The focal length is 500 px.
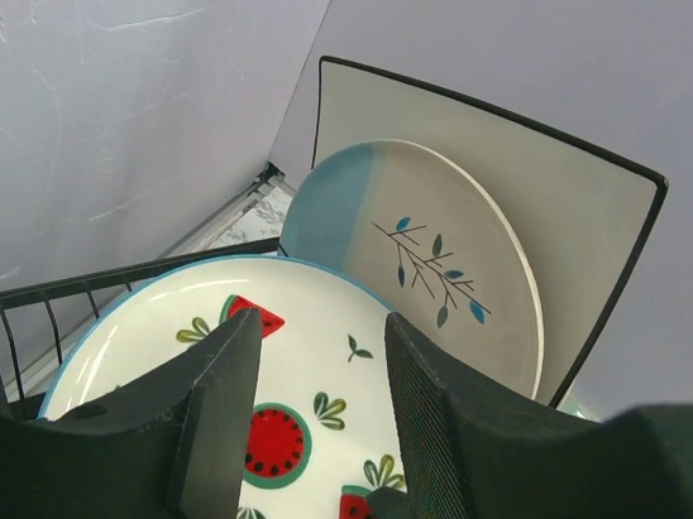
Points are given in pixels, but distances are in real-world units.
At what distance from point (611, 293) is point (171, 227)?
522 mm

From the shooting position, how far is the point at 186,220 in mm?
642

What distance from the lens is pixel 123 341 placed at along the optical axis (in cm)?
24.7

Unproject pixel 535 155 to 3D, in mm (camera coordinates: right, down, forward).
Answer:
(87, -48, 232)

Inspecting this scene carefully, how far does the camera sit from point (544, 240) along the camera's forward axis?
0.24 metres

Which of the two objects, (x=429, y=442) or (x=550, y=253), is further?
(x=550, y=253)

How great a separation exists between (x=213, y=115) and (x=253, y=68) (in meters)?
0.07

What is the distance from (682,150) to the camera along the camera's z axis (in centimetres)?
55.2

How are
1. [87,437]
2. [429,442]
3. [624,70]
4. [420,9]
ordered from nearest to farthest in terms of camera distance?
[87,437]
[429,442]
[624,70]
[420,9]

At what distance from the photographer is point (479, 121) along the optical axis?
0.25 meters

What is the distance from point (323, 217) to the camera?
12.86 inches

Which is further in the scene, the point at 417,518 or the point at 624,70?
the point at 624,70

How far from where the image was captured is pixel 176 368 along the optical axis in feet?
0.31

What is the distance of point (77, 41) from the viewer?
301 millimetres

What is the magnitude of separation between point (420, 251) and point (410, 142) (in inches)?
2.32

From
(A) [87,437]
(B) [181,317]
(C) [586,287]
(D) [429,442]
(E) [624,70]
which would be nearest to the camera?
(A) [87,437]

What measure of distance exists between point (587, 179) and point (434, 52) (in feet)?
1.46

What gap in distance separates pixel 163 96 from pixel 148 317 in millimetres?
242

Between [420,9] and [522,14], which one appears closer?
[522,14]

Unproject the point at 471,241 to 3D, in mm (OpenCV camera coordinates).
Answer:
(61, -9, 248)

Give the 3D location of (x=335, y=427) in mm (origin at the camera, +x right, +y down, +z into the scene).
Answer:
(-6, 89, 263)

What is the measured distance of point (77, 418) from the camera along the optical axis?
67 mm

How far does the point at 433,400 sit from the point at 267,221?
667 millimetres
